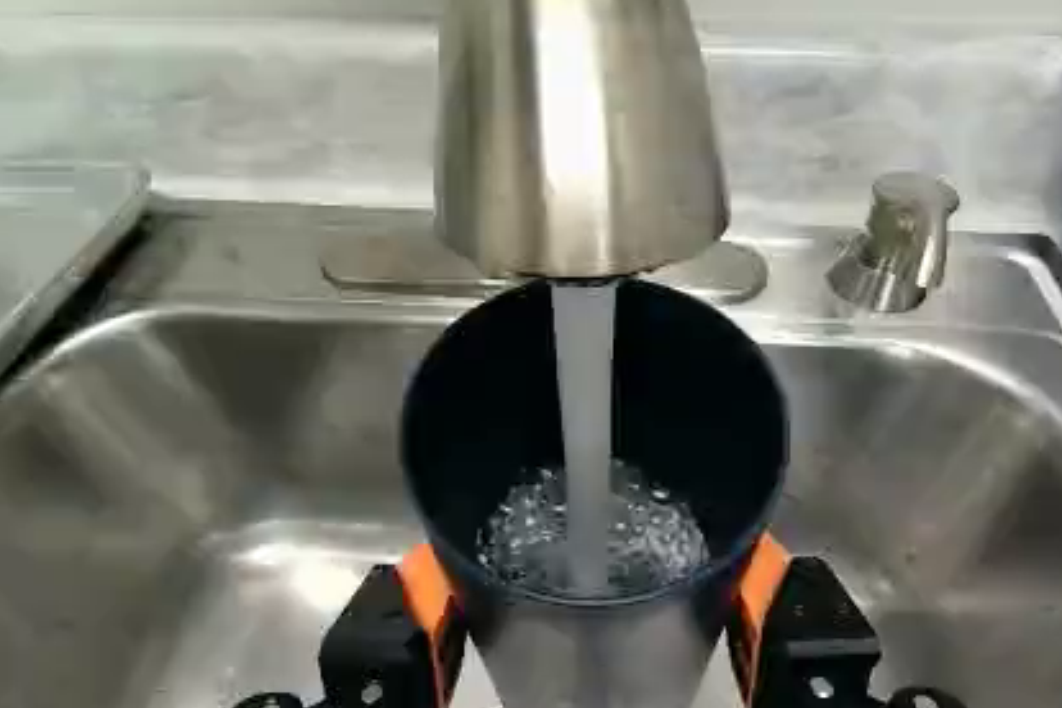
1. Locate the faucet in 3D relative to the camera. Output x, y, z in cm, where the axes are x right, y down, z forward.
[-0.3, -5.6, 9.5]
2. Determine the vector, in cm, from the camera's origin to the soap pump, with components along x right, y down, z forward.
[16.0, -9.4, 31.7]
